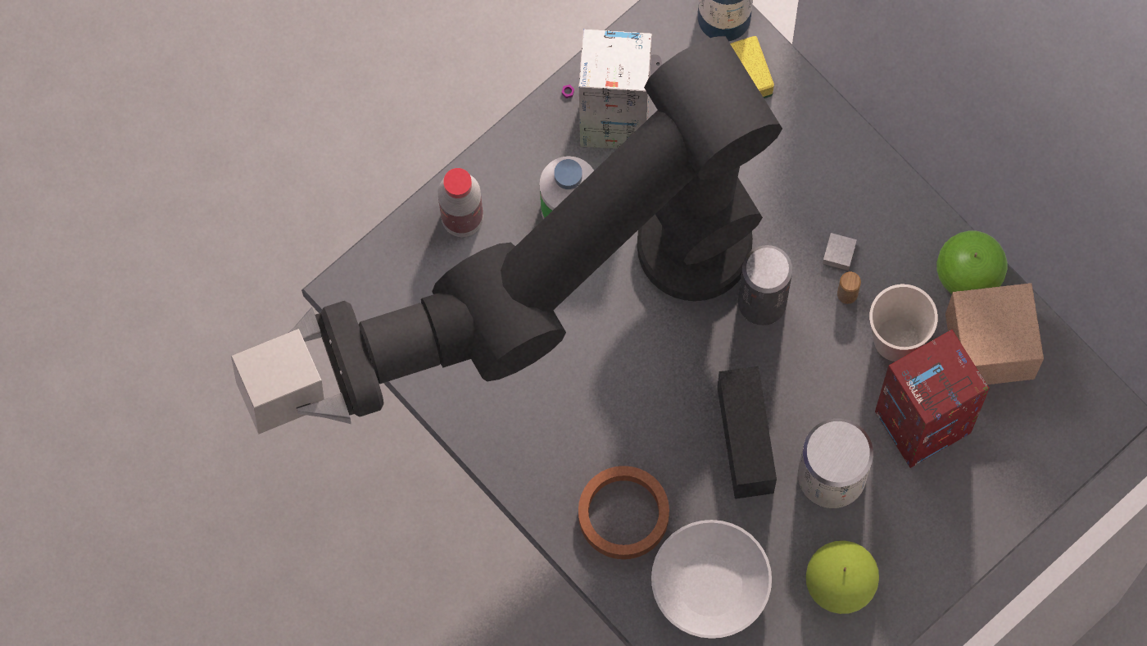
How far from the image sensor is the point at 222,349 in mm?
4617

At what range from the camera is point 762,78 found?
12.645 feet

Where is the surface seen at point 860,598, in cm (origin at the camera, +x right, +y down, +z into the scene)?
(30.2, 28.9, 367.2)

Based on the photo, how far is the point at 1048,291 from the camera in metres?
4.503

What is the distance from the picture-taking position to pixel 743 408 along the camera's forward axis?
146.38 inches

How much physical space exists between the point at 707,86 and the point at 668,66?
0.044 meters

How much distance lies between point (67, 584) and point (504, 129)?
103.7 centimetres

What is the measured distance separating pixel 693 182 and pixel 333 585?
47.37 inches

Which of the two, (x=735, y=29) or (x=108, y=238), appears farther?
(x=108, y=238)

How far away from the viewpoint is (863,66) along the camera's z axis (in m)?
4.464

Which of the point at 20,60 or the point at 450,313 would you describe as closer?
the point at 450,313

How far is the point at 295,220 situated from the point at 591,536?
1.080 meters

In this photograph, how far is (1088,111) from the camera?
391.8cm

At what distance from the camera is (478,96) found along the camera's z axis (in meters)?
4.709

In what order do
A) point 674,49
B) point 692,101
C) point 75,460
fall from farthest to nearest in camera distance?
1. point 75,460
2. point 674,49
3. point 692,101

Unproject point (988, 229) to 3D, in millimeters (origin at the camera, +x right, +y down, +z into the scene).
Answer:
(537, -121, 4521)

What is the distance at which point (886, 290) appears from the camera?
3729mm
